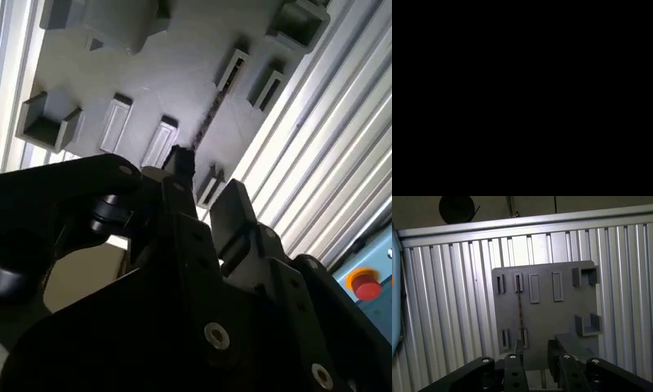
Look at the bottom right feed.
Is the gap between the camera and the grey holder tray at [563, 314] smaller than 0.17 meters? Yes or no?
no
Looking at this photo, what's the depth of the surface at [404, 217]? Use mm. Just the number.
1118
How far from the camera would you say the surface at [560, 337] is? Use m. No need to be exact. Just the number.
0.30
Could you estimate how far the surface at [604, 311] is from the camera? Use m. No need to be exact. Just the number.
0.33
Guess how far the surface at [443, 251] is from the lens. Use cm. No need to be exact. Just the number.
32
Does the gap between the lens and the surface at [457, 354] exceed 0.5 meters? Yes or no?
no
